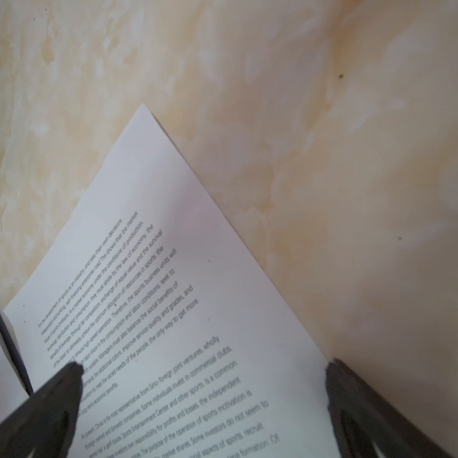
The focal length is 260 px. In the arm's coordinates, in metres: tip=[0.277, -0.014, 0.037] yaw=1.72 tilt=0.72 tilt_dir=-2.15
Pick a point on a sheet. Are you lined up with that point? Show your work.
Sheet: at (149, 298)
Going straight down, the gripper lands at: (233, 345)
Error right in the picture ≈ -0.052 m
Error up in the picture ≈ 0.014 m
Picture right, in the arm's axes = (cos(yaw), sin(yaw)) = (cos(1.72), sin(1.72)) = (-0.149, 0.989)
Picture up, in the arm's axes = (-sin(yaw), cos(yaw)) = (-0.989, -0.149)
Move = error right × picture right + error up × picture up = -0.052 × (-0.149, 0.989) + 0.014 × (-0.989, -0.149) = (-0.006, -0.054) m
New position = tip + move = (0.277, -0.014) + (-0.006, -0.054) = (0.271, -0.068) m
Distance to move = √((-0.006)² + (-0.054)²) = 0.054 m
Lined up (within 0.02 m)? 0.054 ≥ 0.02, so no
